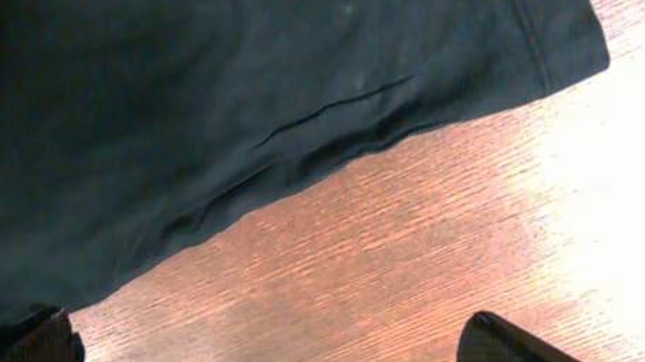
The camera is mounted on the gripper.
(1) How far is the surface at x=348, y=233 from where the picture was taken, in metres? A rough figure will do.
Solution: 0.23
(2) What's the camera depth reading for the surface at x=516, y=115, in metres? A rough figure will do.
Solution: 0.20
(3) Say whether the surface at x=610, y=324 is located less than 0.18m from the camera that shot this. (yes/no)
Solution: no
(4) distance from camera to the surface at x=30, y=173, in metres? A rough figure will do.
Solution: 0.23
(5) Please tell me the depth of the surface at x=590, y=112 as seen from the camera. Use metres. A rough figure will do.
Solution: 0.20
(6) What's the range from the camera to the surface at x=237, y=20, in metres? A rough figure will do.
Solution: 0.20
